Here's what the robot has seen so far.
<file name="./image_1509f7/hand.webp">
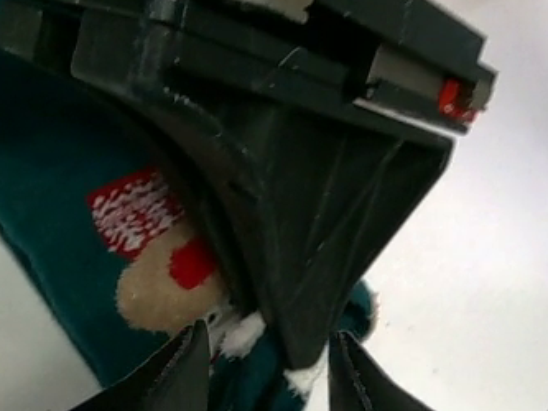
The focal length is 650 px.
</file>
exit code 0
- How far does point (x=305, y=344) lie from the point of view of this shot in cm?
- 17.8 centimetres
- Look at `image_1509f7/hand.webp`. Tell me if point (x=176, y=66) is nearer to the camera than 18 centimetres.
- yes
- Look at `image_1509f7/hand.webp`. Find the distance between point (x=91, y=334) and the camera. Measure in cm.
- 17.4 centimetres
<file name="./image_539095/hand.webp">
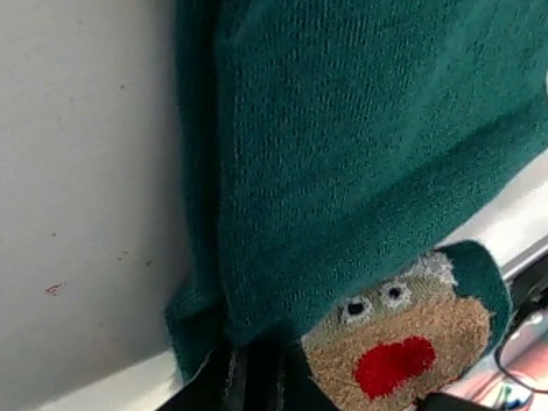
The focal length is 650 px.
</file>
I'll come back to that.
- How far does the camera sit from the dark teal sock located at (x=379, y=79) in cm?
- 10.5 centimetres
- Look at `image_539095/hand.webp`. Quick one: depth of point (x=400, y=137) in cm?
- 12.0 centimetres
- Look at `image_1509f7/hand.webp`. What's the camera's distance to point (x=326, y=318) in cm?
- 18.1 centimetres
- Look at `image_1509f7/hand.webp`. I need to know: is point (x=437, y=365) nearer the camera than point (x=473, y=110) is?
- no
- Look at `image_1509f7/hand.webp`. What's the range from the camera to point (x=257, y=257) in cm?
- 15.2 centimetres
